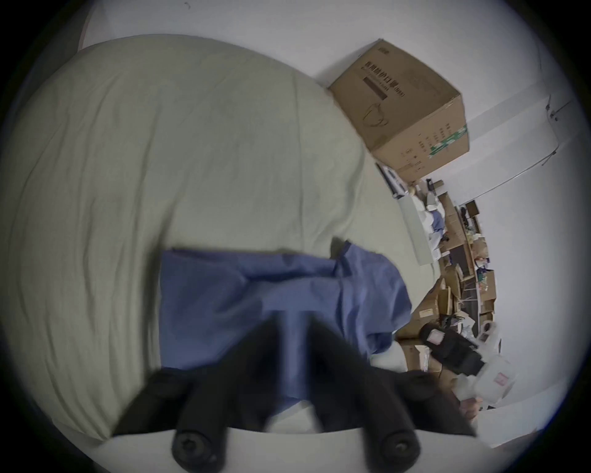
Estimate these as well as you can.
Query: Estimate, in the real 3D scene, the distance from point [177, 267] to point [287, 139]. I need it in mm. Just the number.
Result: 302
Query: Depth check: is point [391, 224] in front of point [177, 267] from the camera's point of view? (Y/N)
Result: N.
Query: Distance of point [287, 139] from the lens? I need it in mm. Just the number.
Result: 315
Query: Need to know if point [356, 305] is further from the camera than point [207, 238]. (Y/N)
Result: Y.
Query: Please verify whether the lens is less than 1000 mm from point [331, 108]. (Y/N)
Result: Y.
Query: Find the real distance, not the image one, between point [303, 189] and point [331, 108]. I need it in mm. Just the number.
Result: 563
Query: Let me check the distance from point [207, 238] to point [356, 305]. I need it in mm. Just the number.
Result: 213
